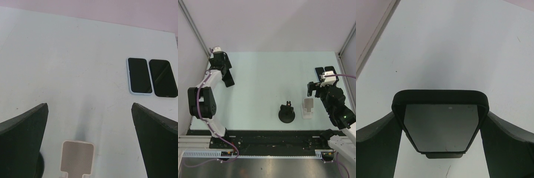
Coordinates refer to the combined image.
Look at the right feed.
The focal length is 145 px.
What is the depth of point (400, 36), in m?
0.310
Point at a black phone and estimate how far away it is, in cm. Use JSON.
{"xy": [440, 128], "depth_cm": 13.9}
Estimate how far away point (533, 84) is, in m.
0.292
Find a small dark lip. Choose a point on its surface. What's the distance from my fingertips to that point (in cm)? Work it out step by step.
Where the fingertips would meet: pixel (441, 107), depth ≈ 14.9 cm
Small dark lip: pixel (445, 156), depth ≈ 26.5 cm
Ahead = object depth - fingertip depth = 26.5 - 14.9 = 11.6 cm
Right of the fingertips ≈ 0.5 cm
Down from the fingertips ≈ 10.4 cm
Distance = sqrt(ahead^2 + right^2 + down^2) = sqrt(11.6^2 + 0.5^2 + 10.4^2) = 15.6 cm
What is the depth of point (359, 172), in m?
0.070
